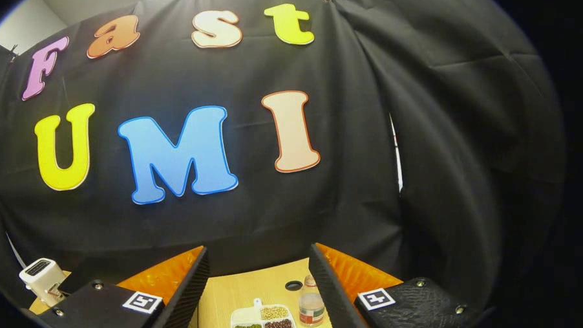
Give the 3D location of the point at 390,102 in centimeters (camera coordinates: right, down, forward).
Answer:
(40.4, -27.0, 72.9)

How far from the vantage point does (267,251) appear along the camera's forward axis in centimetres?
66.8

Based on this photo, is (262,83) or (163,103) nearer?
(163,103)

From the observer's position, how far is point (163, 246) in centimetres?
52.9

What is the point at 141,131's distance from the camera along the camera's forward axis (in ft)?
1.647

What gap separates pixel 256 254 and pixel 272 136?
0.468 m

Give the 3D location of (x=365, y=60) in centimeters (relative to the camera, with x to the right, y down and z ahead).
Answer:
(34.4, -50.0, 75.9)

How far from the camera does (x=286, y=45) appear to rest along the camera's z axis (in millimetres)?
707

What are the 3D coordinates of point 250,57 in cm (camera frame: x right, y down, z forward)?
(-13.2, -43.6, 64.8)

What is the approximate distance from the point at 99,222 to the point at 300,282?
0.698 metres

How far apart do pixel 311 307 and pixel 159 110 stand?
0.730 m

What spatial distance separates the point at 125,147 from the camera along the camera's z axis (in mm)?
479

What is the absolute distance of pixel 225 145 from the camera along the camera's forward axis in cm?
61.8

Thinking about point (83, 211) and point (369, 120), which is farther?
point (369, 120)

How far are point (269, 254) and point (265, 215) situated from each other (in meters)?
0.172

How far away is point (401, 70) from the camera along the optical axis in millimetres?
658

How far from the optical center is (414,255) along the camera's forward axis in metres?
0.715

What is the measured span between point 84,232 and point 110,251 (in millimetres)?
125

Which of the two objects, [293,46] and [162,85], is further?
[293,46]

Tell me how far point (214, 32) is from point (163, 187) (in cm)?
66.4

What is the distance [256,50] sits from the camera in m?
0.657
